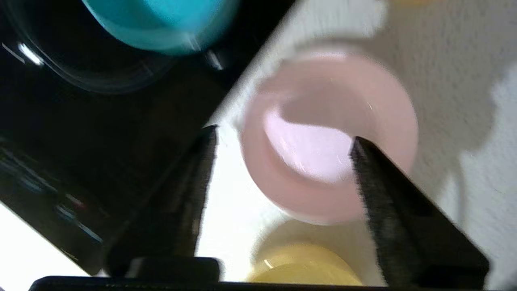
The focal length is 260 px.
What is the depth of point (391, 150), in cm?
20.0
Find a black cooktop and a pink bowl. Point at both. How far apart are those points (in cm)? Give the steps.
Black cooktop: at (108, 106), depth ~ 24.2 cm
Pink bowl: at (333, 98), depth ~ 20.6 cm
Difference in the image plane ~ 19.9 cm
Depth difference = 24.2 - 20.6 = 3.6 cm
Total distance = sqrt(difference in the image plane**2 + depth difference**2) = sqrt(19.9**2 + 3.6**2) = 20.2 cm
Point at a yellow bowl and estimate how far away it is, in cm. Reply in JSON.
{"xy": [300, 263], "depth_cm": 21.5}
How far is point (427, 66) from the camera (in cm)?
18.8
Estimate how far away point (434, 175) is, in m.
0.202
